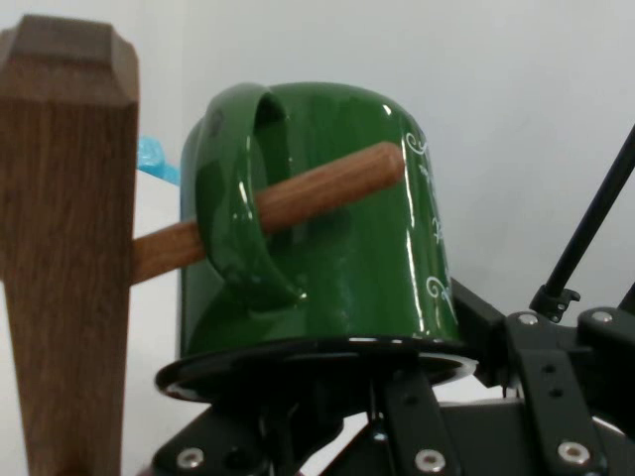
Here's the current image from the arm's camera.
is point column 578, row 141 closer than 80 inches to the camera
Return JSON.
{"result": true}
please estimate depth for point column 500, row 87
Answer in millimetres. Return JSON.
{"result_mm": 840}
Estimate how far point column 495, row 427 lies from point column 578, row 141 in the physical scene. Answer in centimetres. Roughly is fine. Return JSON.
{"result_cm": 82}
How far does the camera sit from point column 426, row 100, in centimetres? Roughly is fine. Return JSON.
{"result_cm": 89}
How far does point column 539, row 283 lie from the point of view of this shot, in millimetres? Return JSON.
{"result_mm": 1003}
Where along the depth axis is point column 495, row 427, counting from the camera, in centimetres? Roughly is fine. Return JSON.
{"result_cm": 11}
